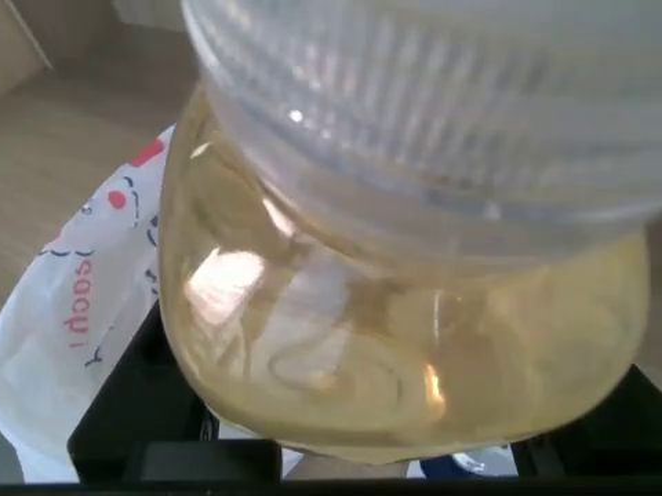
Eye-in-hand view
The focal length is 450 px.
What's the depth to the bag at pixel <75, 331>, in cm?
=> I'd estimate 25.6 cm.
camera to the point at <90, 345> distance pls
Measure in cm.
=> Estimated at 27.0 cm.
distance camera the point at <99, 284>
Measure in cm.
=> Depth: 26.1 cm.
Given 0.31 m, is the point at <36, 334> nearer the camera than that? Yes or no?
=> Yes
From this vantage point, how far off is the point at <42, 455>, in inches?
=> 8.1 in or so.
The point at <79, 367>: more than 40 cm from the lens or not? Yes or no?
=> No
